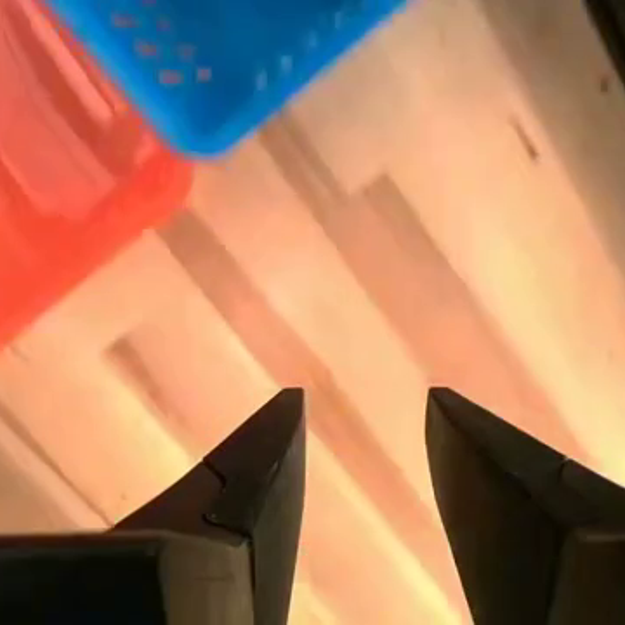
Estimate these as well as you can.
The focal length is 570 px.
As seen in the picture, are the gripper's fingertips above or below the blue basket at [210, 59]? below
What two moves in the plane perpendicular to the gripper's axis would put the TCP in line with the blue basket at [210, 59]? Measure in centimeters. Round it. 3 cm to the left; 6 cm up
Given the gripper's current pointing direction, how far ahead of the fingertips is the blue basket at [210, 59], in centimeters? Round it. around 2 cm
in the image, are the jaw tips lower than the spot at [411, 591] no
